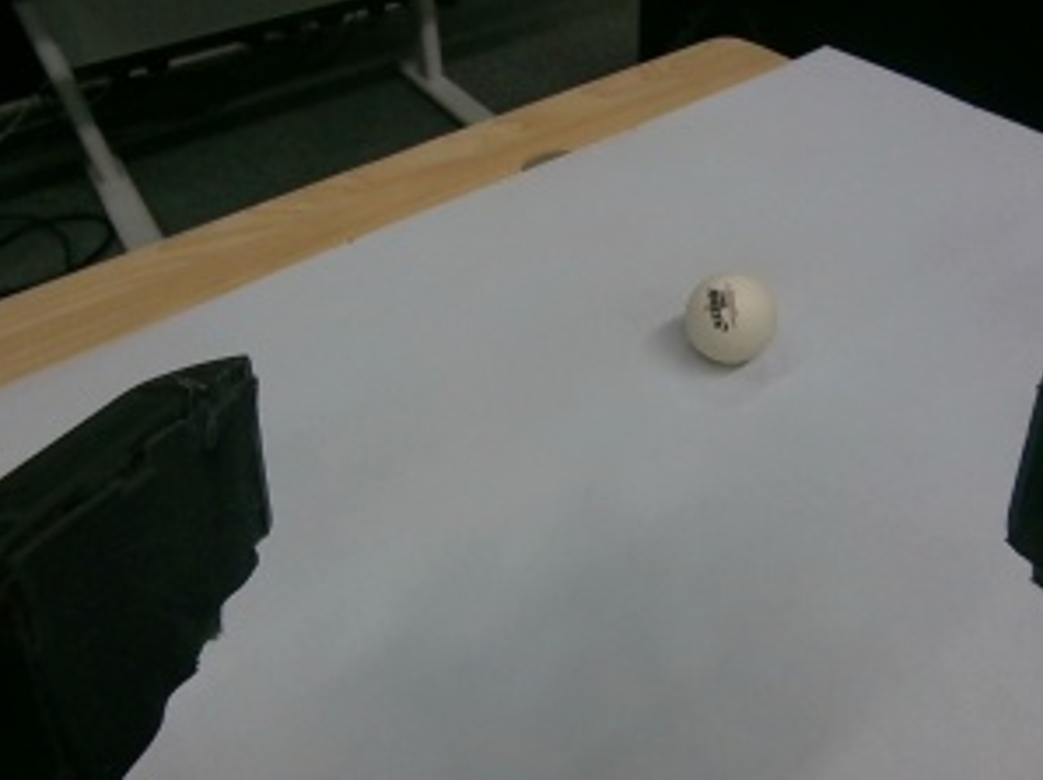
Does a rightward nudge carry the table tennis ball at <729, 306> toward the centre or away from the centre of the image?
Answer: away from the centre
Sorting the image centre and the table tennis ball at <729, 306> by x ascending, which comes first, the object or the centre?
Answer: the centre
